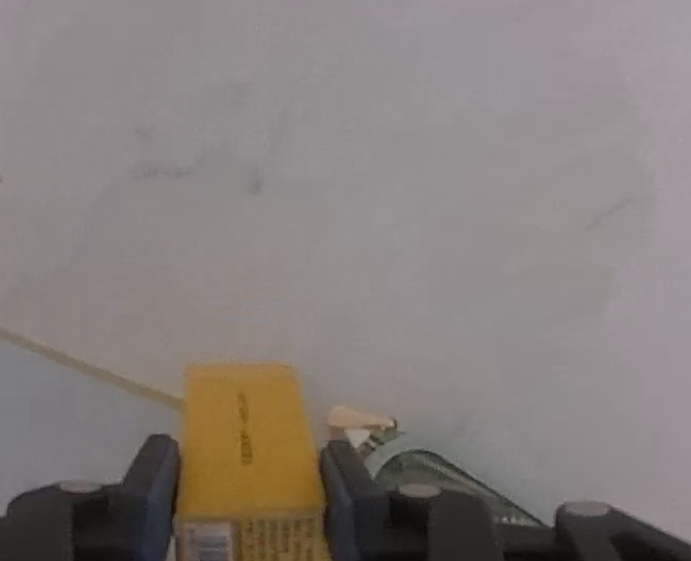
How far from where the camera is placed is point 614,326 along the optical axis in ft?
0.800

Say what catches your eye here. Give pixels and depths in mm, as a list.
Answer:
- yellow box (246, 450): 141 mm

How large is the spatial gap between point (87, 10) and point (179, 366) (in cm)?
21.8

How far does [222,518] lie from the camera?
0.409 ft

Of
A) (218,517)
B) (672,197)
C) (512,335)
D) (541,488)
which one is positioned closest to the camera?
(218,517)

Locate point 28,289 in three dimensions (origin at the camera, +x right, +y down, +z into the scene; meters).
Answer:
(-0.119, 0.003, 0.274)

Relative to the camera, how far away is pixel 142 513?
0.332ft

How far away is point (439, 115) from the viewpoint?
0.984 feet

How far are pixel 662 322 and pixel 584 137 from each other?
0.083m

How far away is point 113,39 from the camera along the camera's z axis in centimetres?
34.8

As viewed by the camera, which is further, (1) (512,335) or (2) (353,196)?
(2) (353,196)

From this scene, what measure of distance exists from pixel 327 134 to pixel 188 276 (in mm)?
81

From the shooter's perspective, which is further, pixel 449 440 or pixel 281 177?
pixel 281 177

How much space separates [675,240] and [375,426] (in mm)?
129

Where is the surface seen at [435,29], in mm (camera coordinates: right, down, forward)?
(42, -111, 328)

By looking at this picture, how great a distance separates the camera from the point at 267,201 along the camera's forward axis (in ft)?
0.936

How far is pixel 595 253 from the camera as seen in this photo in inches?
10.24

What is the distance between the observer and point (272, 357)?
0.250 m
